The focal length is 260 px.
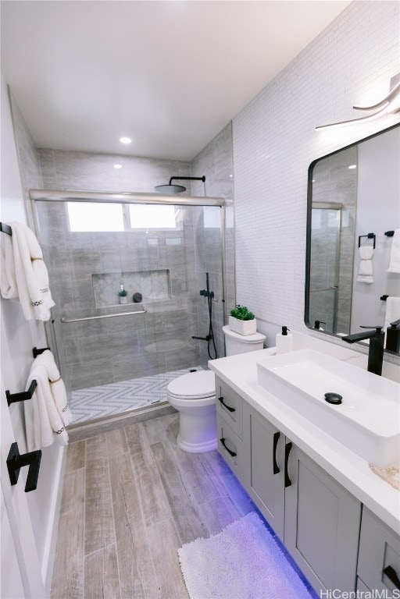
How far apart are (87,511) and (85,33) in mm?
2708

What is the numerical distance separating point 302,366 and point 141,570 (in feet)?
4.32

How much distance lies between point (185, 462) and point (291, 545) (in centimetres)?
96

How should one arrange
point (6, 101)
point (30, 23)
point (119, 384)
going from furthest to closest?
point (119, 384) → point (6, 101) → point (30, 23)

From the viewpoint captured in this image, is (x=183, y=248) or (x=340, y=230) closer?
(x=340, y=230)

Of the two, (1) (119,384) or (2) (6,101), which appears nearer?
(2) (6,101)

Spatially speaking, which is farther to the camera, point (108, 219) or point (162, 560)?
point (108, 219)

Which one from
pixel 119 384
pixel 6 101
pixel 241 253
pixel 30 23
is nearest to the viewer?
pixel 30 23

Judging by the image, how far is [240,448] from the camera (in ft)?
4.84

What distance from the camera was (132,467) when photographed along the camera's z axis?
1905 millimetres

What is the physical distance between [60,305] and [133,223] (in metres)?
1.15

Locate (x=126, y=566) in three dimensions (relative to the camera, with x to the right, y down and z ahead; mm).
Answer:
(-366, 1339, 1293)

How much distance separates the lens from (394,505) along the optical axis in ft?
2.24

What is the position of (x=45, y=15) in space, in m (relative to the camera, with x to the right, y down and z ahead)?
(-0.74, -1.37, 1.24)

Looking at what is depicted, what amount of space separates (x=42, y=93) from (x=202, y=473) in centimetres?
289

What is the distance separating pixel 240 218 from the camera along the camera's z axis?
7.73ft

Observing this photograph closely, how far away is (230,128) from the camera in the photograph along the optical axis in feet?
7.57

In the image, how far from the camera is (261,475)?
1293mm

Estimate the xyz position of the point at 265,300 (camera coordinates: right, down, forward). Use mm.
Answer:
(535, 10, 2117)

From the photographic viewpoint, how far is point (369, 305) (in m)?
1.31

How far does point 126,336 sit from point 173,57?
2.55 m

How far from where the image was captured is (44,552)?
1245 mm

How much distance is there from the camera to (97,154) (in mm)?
2850
